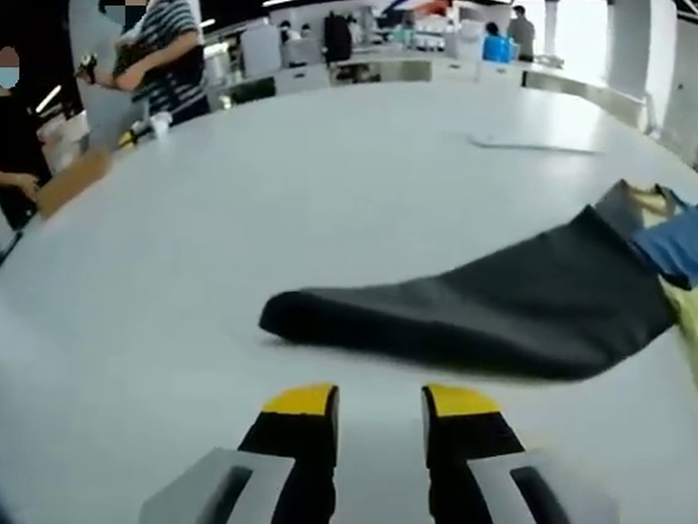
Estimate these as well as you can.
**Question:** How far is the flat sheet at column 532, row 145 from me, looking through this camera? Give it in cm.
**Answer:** 35.8

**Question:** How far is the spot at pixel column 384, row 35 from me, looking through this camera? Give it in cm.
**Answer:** 435.9

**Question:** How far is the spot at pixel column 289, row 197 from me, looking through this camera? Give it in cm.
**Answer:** 30.6

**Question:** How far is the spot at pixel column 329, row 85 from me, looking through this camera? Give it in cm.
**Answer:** 185.6

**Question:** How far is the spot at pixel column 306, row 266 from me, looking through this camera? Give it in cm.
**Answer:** 22.3

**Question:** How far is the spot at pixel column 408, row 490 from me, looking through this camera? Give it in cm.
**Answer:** 10.3

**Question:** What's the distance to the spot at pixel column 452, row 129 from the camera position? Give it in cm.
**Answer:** 41.7

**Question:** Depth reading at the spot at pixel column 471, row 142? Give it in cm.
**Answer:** 37.3

